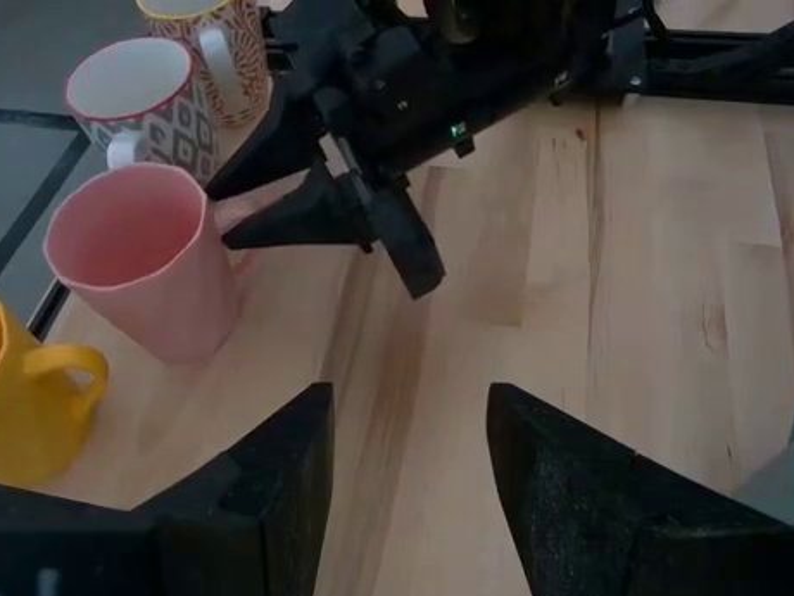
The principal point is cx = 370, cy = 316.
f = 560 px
1. Could you work out the 3D offset from the gripper's fingertips to the handle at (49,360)? Three numbers please, in inches, along the camera axes: x forward, y left, z up.
(6.5, 6.7, -0.1)
2. What are the components, in inches, of the vector that starts at the fingertips and ends at the pink mug? Use camera axes x forward, y left, z up.
(9.2, 6.1, 2.4)
